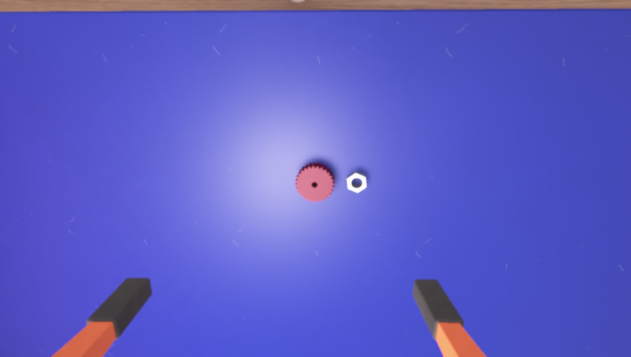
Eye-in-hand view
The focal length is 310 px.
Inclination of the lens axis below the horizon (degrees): 68
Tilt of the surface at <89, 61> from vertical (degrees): 90
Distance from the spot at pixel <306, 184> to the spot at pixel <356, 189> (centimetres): 5.3
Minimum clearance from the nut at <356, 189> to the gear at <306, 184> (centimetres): 1.4
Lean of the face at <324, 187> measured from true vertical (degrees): 90
